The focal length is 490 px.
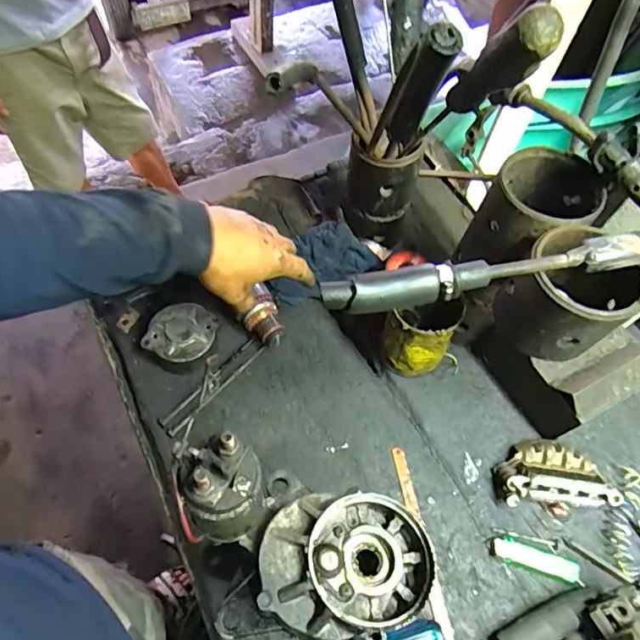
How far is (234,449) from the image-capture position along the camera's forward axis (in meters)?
0.28

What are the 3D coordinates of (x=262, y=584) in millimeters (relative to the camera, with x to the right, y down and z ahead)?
(-37, 170, 306)

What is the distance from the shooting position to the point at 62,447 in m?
1.30

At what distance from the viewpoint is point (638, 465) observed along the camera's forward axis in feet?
1.85

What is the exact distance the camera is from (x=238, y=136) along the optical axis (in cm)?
233.1

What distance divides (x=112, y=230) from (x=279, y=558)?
0.27 metres

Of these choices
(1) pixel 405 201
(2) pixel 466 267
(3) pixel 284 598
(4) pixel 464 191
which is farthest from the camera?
(4) pixel 464 191

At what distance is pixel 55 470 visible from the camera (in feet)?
4.19

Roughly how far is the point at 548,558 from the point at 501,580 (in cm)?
5.2

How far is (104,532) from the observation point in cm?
121.3

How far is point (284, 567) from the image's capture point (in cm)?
31.4

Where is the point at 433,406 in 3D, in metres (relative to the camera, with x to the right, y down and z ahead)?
(0.128, 0.101, 0.579)

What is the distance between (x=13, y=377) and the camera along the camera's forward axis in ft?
4.47

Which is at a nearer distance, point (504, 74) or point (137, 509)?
point (504, 74)

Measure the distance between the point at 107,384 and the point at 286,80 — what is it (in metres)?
1.19

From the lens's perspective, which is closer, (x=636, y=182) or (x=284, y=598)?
(x=284, y=598)

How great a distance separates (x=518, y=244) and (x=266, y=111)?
2.18 m

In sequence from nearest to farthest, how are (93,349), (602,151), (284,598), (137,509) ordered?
(284,598) → (602,151) → (137,509) → (93,349)

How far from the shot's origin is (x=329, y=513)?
327 mm

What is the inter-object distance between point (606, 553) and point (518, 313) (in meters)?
0.28

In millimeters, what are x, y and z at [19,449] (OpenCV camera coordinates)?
(-838, 363, 1282)

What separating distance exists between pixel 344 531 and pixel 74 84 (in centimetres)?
111.5
